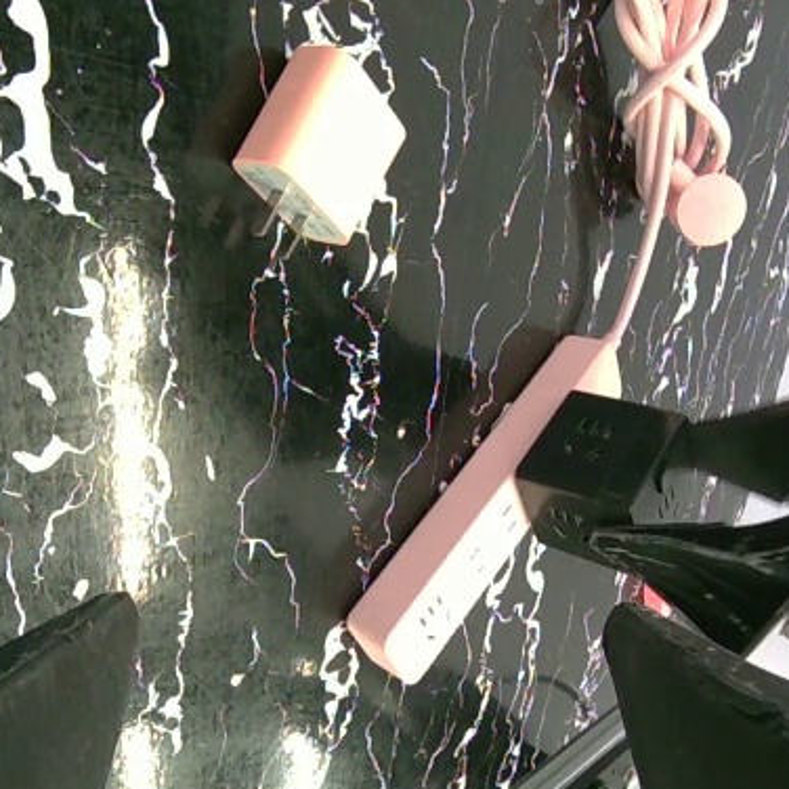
The estimated width of the plug @ (x=317, y=147) is 44 millimeters.
Comparing the cube @ (x=607, y=448) and the plug @ (x=317, y=147), the smaller distance from the camera belongs to the plug.
